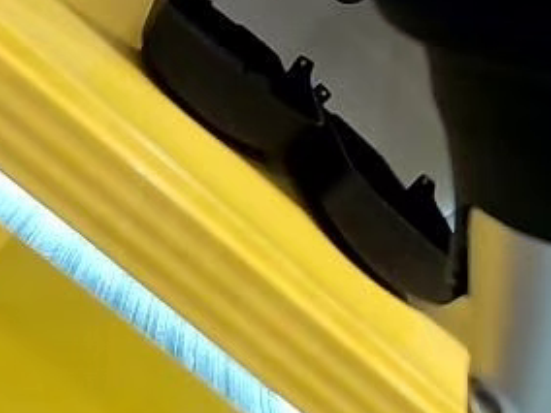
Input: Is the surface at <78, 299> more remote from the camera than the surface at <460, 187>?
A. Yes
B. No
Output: A. Yes
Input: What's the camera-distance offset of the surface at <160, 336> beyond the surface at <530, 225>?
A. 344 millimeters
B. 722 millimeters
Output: B. 722 millimeters
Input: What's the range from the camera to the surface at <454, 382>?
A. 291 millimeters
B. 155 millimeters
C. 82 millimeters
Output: A. 291 millimeters
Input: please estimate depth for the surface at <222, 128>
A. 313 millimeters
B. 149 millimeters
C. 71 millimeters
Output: A. 313 millimeters
